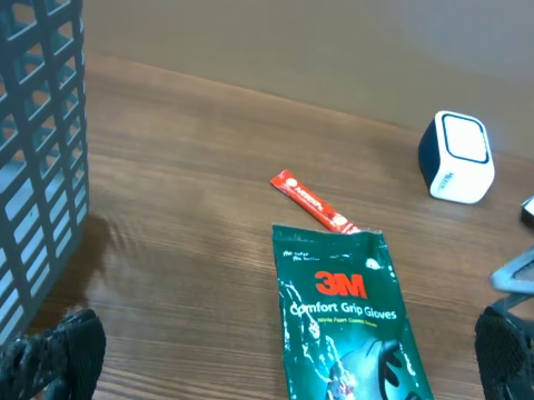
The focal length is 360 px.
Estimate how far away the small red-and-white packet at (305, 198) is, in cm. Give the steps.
Real span ~ 12.1 cm
Endpoints: (278, 175), (347, 233)
Apparent span = sqrt((347 - 278)**2 + (233 - 175)**2) = 90 px
Depth = focal length * real span / apparent span = 360 * 12.1 / 90 = 48.4 cm
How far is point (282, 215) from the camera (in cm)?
44.8
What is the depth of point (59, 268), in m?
0.31
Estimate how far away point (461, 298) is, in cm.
42.0
